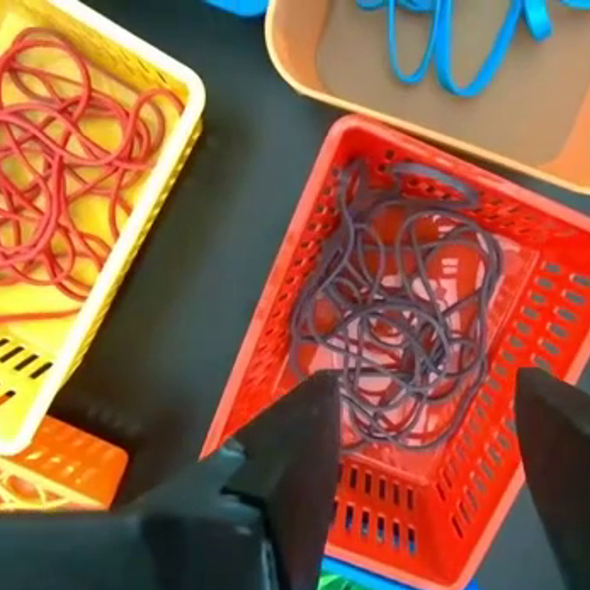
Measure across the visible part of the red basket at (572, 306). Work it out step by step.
Actual size ≈ 14.9 cm
Edge pixels: (332, 531), (493, 174)
Size in the image = √((493 − 332)² + (531 − 174)²) = 392 px
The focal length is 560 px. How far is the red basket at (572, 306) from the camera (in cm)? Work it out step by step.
Distance from the camera = focal length × actual size ÷ size in the image = 560 × 14.9 ÷ 392 = 21.3 cm
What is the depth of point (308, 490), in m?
0.080
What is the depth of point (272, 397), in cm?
25.6
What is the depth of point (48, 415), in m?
0.258
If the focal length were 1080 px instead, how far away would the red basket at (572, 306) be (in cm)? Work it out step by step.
Distance from the camera = focal length × actual size ÷ size in the image = 1080 × 14.9 ÷ 392 = 41.1 cm
